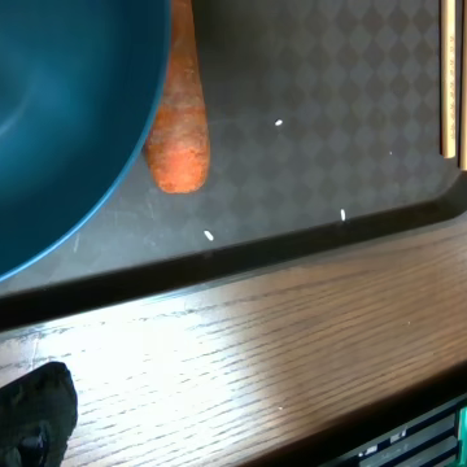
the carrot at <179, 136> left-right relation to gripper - left
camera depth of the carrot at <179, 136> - 17.5cm
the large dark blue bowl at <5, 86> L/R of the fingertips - left
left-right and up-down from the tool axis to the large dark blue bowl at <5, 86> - 10.6cm to the left and 5.2cm up
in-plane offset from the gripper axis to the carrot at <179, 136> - 3.7cm to the left and 3.2cm up
